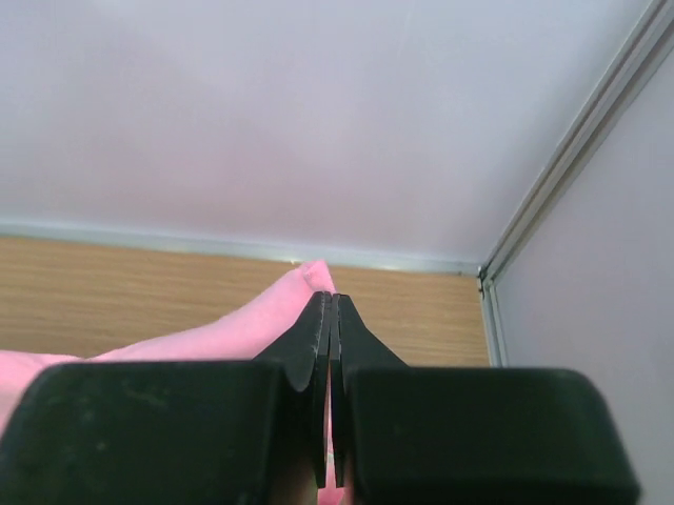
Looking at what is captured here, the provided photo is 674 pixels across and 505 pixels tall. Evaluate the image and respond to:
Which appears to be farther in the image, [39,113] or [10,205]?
[10,205]

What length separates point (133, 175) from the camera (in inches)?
25.24

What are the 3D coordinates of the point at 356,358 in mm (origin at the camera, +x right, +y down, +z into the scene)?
(4, 22, 85)

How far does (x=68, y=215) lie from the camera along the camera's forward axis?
730mm

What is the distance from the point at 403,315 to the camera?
2.279ft

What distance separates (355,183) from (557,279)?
12.68 inches

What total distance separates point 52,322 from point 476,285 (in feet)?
2.320

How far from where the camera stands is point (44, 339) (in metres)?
0.628

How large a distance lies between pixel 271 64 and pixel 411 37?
6.44 inches

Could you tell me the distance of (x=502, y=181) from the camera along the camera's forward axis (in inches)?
24.28

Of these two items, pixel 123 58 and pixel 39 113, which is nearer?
pixel 123 58

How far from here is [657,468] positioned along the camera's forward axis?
388 millimetres

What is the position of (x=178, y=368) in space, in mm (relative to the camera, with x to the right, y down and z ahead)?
(-13, 10, 34)

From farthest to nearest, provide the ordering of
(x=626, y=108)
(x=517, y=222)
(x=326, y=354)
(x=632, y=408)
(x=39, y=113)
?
(x=517, y=222)
(x=39, y=113)
(x=626, y=108)
(x=632, y=408)
(x=326, y=354)

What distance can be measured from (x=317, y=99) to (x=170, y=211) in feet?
1.147

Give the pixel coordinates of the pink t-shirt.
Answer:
[222,331]

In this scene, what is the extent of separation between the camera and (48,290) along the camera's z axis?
0.675 meters

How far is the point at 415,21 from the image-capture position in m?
0.436
